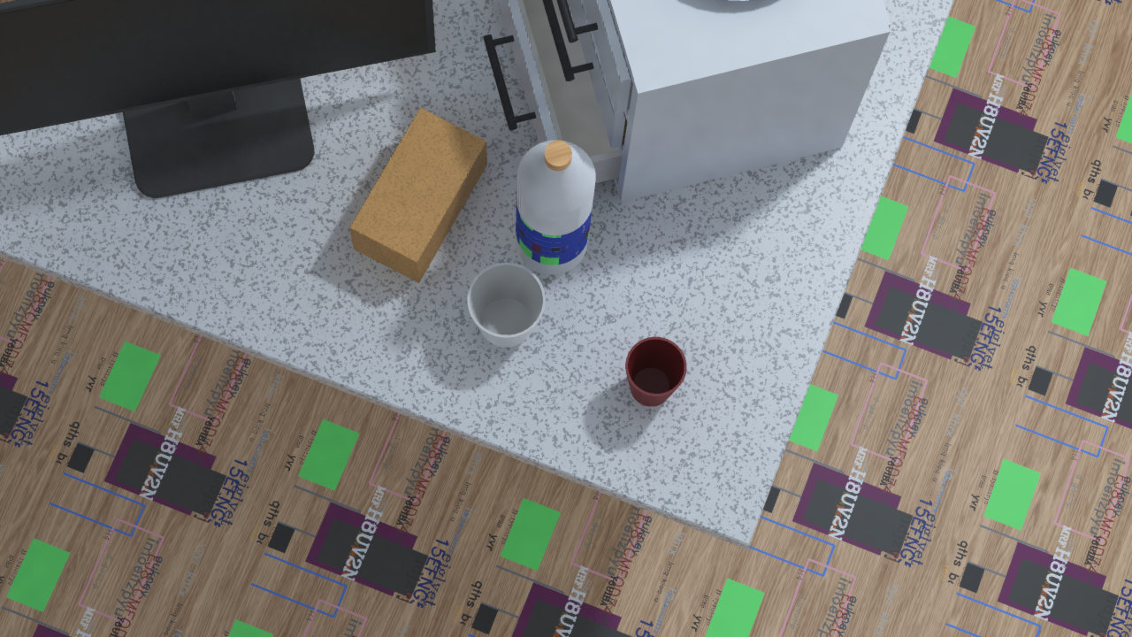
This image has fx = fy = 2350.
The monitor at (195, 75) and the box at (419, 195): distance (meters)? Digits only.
0.29

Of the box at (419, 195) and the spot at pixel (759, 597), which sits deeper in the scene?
spot at pixel (759, 597)

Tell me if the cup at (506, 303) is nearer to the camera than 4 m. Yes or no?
yes

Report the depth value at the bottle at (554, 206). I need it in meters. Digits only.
2.61

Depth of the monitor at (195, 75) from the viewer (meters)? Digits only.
2.72

